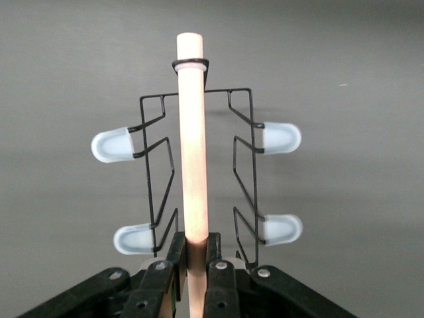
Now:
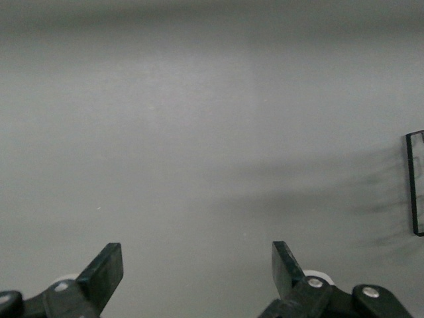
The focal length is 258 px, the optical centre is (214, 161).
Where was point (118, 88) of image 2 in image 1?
out of view
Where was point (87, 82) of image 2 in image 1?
out of view
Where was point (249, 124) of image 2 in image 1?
[106, 102]
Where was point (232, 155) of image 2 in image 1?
[85, 137]
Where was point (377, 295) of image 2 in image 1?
on the gripper
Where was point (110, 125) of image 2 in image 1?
out of view
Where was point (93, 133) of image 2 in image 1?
out of view
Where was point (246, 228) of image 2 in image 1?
[99, 226]
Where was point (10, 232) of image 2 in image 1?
out of view
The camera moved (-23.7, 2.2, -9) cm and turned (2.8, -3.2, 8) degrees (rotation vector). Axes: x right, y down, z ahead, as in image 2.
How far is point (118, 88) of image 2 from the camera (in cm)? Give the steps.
In image 1: out of view, so can't triangulate
Estimated depth ~ 52.2 cm
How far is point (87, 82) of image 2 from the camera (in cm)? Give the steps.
In image 1: out of view, so can't triangulate
Estimated depth ~ 52.1 cm
